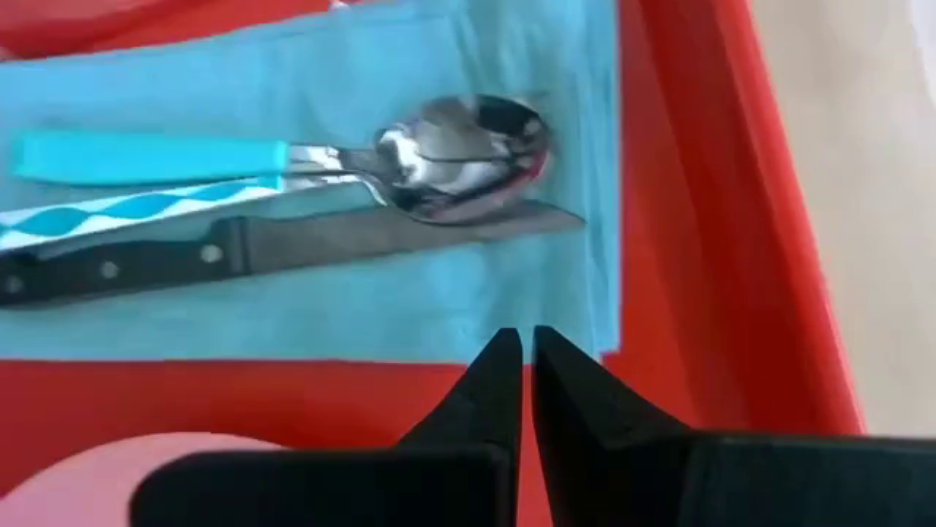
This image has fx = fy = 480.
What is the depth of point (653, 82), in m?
0.151
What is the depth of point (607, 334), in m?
0.149
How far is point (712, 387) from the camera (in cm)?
14.5
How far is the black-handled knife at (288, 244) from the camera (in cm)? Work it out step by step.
Actual size ≈ 1.7 cm
Edge pixels: (285, 219), (292, 267)
Apparent size = sqrt((292 - 285)^2 + (267 - 219)^2) = 49 px
Depth = focal length * actual size / apparent size = 480 * 1.7 / 49 = 16.7 cm
